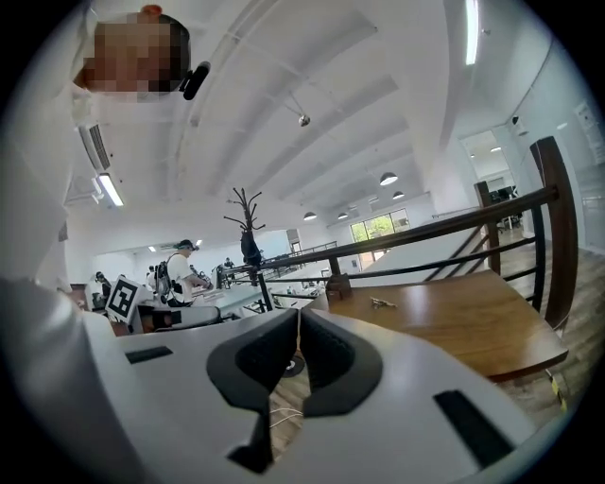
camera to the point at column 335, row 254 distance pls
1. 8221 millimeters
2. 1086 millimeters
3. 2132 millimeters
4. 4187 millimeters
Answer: 2
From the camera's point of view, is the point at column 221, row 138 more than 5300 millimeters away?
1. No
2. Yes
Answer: 1
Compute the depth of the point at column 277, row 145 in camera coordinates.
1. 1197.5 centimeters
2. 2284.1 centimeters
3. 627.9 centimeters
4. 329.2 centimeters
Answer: 4
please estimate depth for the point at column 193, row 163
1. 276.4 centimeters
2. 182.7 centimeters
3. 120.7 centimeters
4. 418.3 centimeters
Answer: 1
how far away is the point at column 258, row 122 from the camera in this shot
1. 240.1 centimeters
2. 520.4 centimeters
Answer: 1
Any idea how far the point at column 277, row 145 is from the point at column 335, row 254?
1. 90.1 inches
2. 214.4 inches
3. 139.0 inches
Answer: 3
